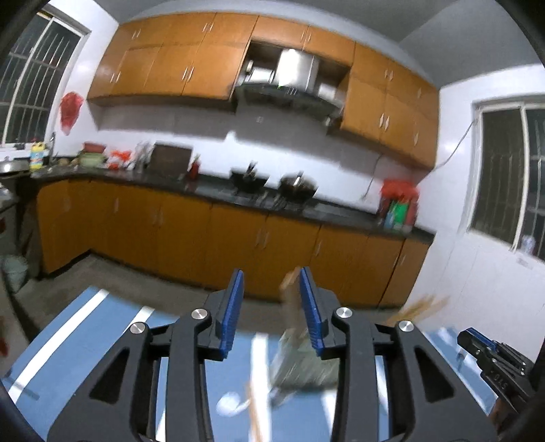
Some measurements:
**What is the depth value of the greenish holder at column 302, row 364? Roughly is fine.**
0.3 meters

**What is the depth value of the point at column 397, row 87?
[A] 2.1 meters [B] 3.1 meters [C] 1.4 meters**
C

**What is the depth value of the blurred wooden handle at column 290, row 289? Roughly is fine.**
0.2 meters

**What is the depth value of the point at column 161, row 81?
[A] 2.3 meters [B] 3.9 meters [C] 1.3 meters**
C

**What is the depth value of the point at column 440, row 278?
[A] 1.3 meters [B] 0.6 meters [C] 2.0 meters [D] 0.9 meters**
A

